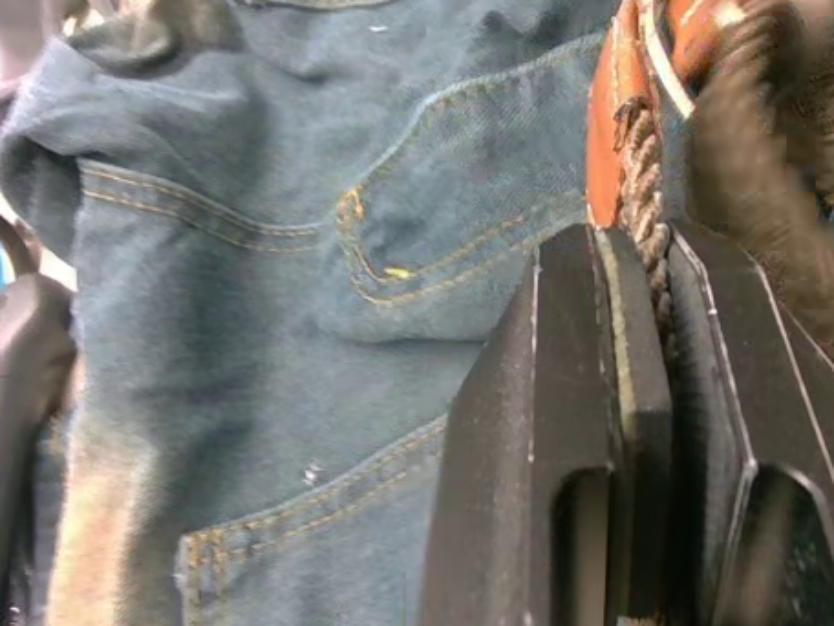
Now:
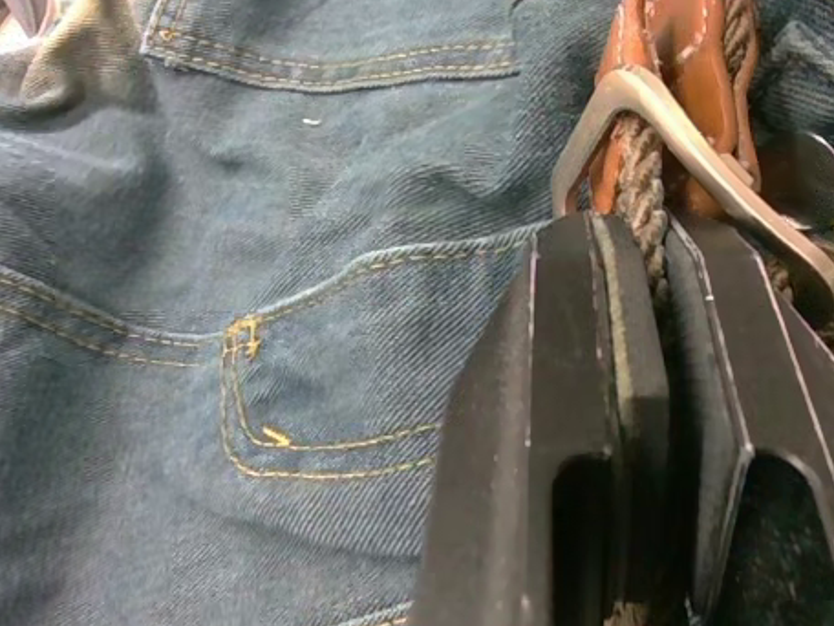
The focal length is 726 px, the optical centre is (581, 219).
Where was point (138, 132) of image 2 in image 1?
[233, 69]
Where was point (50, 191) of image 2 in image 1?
[179, 117]
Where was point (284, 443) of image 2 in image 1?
[404, 274]
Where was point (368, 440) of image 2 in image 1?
[467, 245]
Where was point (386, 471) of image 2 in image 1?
[488, 263]
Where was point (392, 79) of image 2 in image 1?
out of view
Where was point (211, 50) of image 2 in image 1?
out of view
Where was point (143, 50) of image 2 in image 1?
out of view
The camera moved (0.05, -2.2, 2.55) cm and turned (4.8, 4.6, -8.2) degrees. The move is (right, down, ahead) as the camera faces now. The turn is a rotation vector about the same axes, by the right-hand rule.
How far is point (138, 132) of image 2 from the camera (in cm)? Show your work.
In image 1: (233, 69)
Lens distortion: small
Corrected for the turn = (233, 69) rotated by (-4.8, -4.6, 8.2) degrees = (187, 73)
Parallax in y = 73 − 132 = -59 px
Pixels from centre = 73 − 219 = -146 px
Depth = (focal length × move down − pixels from centre × move ahead) ÷ parallax = (726 × (-2.2) − (-146) × 2.55) ÷ (-59) = (-1597.2 − (-372.3)) ÷ (-59) = -1224.9 ÷ (-59) = 20.8 cm
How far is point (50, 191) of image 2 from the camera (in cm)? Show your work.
In image 1: (179, 117)
Lens distortion: small
Corrected for the turn = (179, 117) rotated by (-4.8, -4.6, 8.2) degrees = (120, 112)
Parallax in y = 112 − 191 = -79 px
Pixels from centre = 112 − 219 = -107 px
Depth = (focal length × move down − pixels from centre × move ahead) ÷ parallax = (726 × (-2.2) − (-107) × 2.55) ÷ (-79) = (-1597.2 − (-272.85)) ÷ (-79) = -1324.35 ÷ (-79) = 16.8 cm
